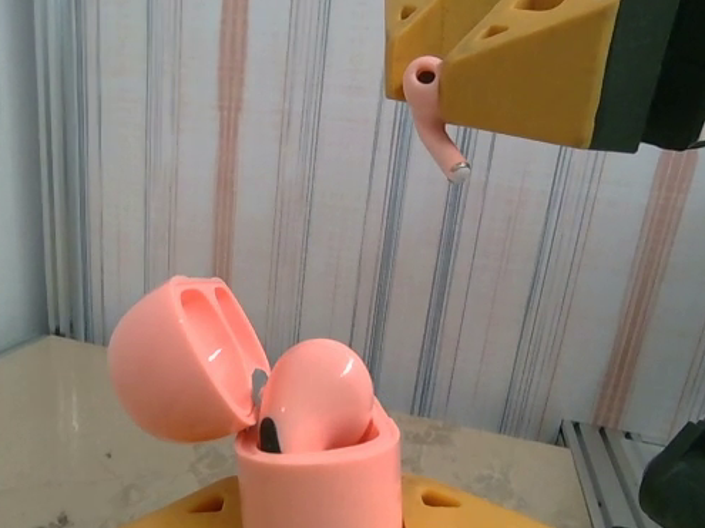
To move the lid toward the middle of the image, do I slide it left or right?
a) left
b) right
b)
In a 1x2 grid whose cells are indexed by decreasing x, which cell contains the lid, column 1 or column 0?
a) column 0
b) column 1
b)
